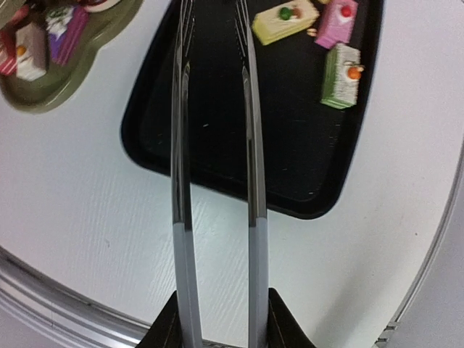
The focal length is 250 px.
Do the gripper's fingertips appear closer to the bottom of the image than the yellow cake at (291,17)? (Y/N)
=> Y
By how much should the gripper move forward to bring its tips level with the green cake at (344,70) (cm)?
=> approximately 18.6 cm
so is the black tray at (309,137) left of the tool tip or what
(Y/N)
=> N
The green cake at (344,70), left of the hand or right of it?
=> right
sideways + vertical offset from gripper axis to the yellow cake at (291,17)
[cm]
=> 6.8 cm right and 13.6 cm up
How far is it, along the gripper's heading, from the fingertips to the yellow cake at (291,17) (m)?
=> approximately 0.199 m
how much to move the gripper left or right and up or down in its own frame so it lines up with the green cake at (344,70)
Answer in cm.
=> 12.4 cm right and 8.5 cm up
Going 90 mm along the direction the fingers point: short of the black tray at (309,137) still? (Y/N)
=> Y
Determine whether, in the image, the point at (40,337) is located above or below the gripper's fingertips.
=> below
